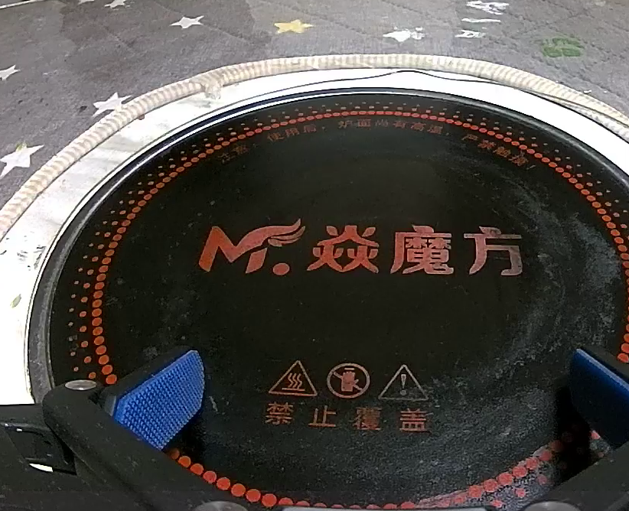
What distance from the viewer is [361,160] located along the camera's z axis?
0.750ft

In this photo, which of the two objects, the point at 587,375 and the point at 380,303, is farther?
the point at 380,303

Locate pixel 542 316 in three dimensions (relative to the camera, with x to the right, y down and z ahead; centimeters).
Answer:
(6.8, 1.9, 16.2)

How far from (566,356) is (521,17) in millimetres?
271

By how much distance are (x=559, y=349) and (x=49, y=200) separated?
0.672 ft

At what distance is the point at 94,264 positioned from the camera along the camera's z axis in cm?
19.6

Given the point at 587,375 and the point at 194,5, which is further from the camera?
the point at 194,5

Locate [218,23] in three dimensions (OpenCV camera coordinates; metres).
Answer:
(-0.068, -0.154, 0.357)

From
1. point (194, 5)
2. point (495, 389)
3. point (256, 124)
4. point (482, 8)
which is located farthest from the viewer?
point (194, 5)

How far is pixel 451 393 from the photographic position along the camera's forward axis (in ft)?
0.48

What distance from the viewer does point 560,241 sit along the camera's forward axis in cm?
18.4

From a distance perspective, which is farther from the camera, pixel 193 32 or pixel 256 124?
pixel 193 32

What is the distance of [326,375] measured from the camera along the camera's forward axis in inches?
6.12

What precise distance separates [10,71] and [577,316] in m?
0.38

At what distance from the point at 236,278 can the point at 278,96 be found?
12.4 centimetres

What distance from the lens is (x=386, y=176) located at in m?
0.22

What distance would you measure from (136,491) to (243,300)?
11.1 centimetres

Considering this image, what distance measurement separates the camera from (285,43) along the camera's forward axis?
318mm

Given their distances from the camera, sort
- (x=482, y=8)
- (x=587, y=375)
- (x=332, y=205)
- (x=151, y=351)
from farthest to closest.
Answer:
1. (x=482, y=8)
2. (x=332, y=205)
3. (x=151, y=351)
4. (x=587, y=375)

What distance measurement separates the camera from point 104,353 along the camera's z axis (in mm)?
166

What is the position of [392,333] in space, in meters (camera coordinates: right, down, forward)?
(0.023, 0.023, 0.164)

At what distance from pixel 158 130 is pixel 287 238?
10.4 cm

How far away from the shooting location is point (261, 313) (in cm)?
17.4
